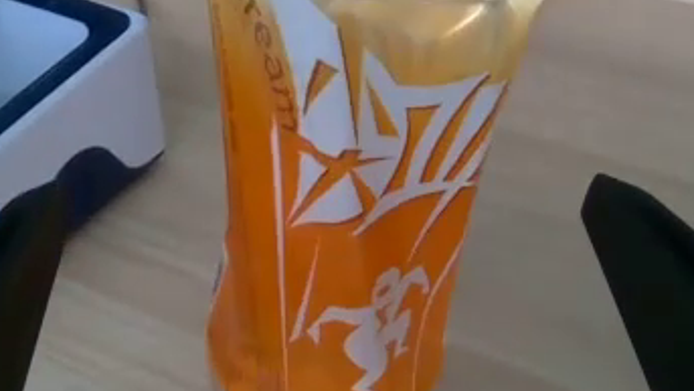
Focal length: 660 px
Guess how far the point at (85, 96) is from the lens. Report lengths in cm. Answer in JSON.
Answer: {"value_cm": 21.3}
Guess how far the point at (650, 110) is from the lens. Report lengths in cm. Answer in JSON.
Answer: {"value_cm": 33.9}
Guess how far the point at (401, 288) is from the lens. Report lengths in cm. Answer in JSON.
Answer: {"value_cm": 14.8}
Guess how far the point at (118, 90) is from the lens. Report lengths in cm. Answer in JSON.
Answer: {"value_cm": 23.0}
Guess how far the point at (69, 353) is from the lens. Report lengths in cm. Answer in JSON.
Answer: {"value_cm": 20.6}
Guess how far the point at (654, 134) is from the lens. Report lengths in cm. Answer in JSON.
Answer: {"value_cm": 32.4}
